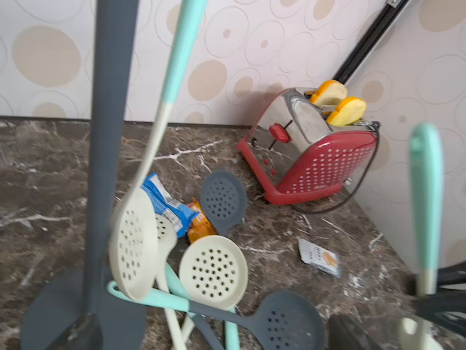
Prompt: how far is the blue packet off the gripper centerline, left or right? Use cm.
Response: Left 7.4 centimeters

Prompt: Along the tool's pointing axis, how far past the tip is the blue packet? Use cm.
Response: 32.5 centimeters

